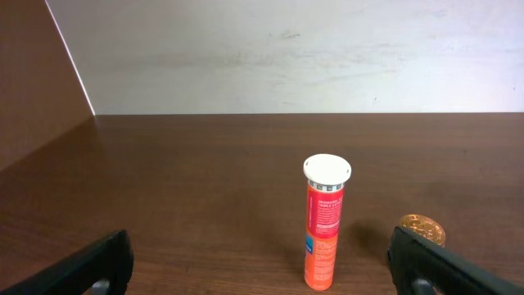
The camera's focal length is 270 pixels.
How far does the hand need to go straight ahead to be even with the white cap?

That'd be 9.2 centimeters.

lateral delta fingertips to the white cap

Probably 4.5 centimeters to the right.

